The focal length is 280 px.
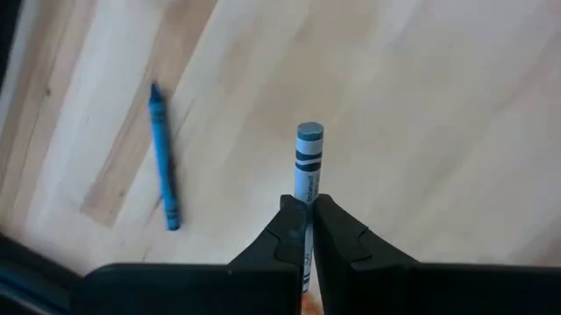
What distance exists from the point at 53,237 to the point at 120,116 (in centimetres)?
11.1

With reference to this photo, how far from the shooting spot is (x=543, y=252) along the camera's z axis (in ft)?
0.57

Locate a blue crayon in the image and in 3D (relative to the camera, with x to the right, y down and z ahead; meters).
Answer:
(162,157), at (-0.073, -0.001, 0.173)

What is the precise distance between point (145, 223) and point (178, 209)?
1.09 inches

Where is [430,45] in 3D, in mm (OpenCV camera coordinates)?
(78, -60, 147)

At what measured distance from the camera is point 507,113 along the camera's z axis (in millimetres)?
153

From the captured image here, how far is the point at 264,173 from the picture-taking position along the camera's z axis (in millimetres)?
175

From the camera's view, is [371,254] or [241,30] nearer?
[371,254]

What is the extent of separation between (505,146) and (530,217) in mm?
49

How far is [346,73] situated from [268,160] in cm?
6.7

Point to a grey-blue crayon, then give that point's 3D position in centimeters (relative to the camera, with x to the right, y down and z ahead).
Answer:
(308, 162), at (0.9, 0.1, 9.3)

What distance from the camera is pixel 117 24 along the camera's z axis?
0.16 m

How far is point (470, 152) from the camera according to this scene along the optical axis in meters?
0.16

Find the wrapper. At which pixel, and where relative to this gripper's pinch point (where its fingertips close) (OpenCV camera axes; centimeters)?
[305,194], offset (-0.2, -0.7, -1.2)

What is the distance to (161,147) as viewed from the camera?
0.562 feet

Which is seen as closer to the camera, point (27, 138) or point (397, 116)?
point (397, 116)

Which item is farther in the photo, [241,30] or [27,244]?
[27,244]

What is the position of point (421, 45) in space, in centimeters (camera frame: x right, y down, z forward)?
(7.3, -6.0, 14.7)

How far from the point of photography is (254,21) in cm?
15.1

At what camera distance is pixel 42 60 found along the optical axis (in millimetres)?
167
